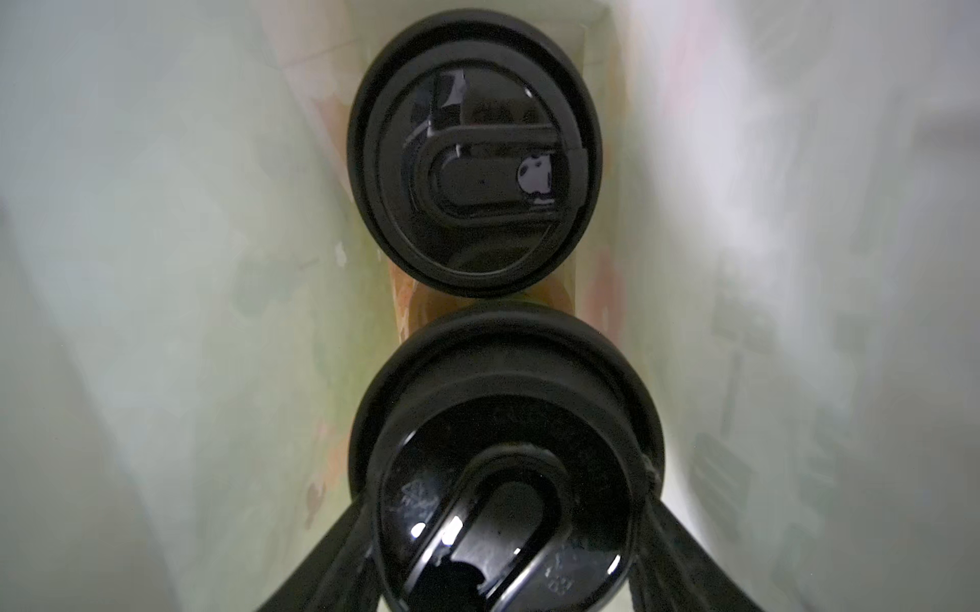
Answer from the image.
In the wrist view, the vertical jog that puts the tool tip in line with the black lid at [508, 442] is 27 mm up.
The left/right gap between the gripper fingers and the black lid at [508, 442] measures 2 mm to the right.
